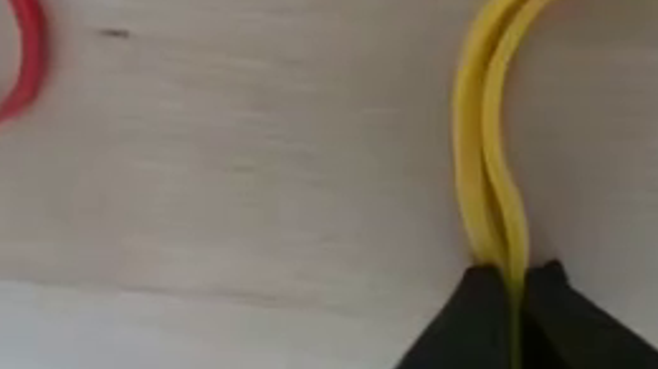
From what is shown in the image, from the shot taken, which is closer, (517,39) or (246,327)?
(517,39)

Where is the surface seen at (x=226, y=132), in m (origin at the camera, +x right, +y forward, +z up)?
(-0.012, 0.101, 0.006)

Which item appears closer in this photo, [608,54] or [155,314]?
[608,54]

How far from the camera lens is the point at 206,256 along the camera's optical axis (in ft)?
0.356

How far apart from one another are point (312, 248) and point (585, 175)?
35mm

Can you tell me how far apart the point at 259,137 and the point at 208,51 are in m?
0.012

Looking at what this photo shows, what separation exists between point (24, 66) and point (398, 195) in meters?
0.048

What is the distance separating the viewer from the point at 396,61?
0.093 meters

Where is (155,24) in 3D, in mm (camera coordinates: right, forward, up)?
(-20, 98, 19)

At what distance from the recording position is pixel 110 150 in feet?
0.348

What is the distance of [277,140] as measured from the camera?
0.100 metres

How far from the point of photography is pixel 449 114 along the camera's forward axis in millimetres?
94

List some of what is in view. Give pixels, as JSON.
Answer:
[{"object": "yellow rubber band", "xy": [484, 157]}]

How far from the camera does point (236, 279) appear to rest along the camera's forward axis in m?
0.109

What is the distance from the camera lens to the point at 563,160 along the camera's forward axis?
0.304 feet

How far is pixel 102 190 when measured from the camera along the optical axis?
0.356ft
